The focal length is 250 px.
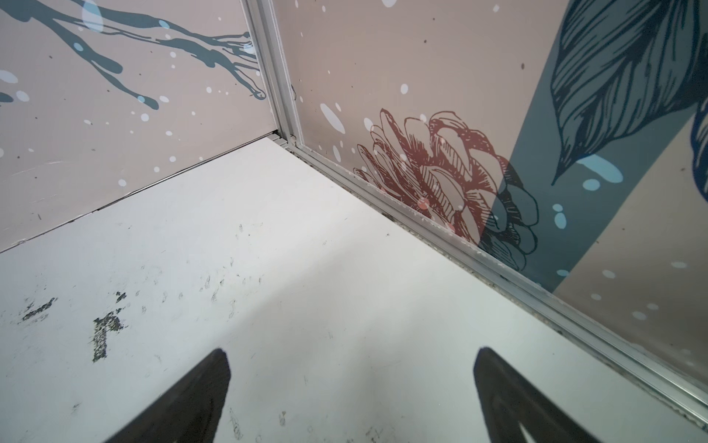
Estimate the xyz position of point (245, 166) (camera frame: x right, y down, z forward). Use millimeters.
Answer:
(-179, -81, 414)

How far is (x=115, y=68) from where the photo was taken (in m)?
0.346

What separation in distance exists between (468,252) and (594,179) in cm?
14.9

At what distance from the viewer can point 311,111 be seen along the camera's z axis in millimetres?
462

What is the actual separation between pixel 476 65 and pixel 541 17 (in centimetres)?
5.0

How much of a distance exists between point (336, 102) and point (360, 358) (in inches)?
13.20

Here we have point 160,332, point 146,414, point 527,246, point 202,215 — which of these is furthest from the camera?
point 202,215

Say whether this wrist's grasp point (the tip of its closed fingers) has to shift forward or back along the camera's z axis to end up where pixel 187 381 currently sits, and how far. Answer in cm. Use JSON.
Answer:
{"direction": "back", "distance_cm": 2.0}

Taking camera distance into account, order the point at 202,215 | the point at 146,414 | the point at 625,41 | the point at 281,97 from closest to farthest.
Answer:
the point at 146,414
the point at 625,41
the point at 202,215
the point at 281,97

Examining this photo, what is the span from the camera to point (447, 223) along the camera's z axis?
342 millimetres

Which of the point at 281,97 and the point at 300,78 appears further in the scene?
the point at 281,97

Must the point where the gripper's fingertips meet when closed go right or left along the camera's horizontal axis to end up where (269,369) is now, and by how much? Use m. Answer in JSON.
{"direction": "left", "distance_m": 0.066}

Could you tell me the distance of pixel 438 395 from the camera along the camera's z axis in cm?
17.8

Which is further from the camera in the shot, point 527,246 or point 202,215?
point 202,215

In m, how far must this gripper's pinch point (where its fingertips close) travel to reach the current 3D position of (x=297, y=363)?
0.127

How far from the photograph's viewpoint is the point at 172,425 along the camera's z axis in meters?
0.067

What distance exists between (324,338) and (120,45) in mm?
451

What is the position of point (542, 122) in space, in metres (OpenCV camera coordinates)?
(0.156, -0.074, 0.203)

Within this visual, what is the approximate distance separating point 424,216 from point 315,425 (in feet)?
0.893

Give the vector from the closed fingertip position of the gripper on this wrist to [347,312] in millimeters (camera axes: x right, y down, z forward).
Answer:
(-5, 29, 131)

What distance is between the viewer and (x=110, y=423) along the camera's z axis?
18.1 cm

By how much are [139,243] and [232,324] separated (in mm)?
185

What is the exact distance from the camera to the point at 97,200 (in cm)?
39.0

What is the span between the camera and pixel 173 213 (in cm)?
34.3

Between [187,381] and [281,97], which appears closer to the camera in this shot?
[187,381]

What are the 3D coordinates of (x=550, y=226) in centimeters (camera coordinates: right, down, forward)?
(19.3, 0.7, 24.1)

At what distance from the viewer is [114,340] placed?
0.735ft
